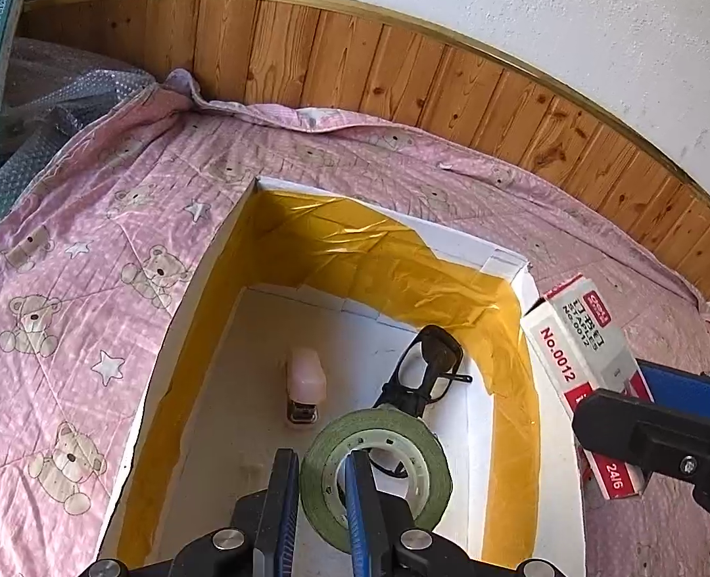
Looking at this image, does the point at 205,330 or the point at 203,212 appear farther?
the point at 203,212

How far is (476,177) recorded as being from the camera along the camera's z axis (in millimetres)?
628

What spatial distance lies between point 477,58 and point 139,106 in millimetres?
472

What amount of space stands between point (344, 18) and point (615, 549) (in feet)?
2.372

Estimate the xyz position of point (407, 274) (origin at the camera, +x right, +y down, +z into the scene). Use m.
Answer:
(0.043, -0.012, 0.334)

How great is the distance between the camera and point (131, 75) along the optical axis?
0.449m

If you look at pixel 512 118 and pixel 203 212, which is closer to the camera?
pixel 203 212

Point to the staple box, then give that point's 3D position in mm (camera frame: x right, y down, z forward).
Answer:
[579, 378], at (68, 24, 107)

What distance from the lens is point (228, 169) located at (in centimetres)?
46.7

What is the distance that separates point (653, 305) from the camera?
1.997 feet

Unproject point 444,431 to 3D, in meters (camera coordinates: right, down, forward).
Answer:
(0.076, 0.116, 0.314)

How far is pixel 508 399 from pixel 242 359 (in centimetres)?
20.8

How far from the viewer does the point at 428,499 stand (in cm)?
11.4

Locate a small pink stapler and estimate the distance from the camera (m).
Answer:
(304,380), 0.266 m

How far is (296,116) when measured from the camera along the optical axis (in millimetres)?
575

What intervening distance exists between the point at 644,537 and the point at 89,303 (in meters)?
0.595

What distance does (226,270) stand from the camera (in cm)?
27.0

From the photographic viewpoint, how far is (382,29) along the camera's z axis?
1.647ft

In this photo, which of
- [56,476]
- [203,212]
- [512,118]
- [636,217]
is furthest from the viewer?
[636,217]
